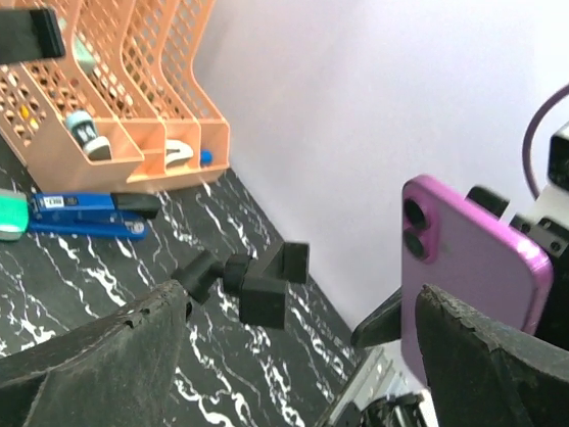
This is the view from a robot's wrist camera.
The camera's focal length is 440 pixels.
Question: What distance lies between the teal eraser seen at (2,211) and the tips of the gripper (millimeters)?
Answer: 426 mm.

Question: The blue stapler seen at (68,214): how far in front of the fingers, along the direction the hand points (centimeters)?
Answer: 25 cm.

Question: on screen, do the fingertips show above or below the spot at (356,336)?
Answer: Above.

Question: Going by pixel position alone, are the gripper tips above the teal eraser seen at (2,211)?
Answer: No.

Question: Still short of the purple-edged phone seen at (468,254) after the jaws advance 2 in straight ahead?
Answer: No.

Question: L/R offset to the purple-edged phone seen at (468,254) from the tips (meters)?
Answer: Right: 0.06 m.

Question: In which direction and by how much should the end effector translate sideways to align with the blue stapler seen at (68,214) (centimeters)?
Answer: Left: 26 cm.

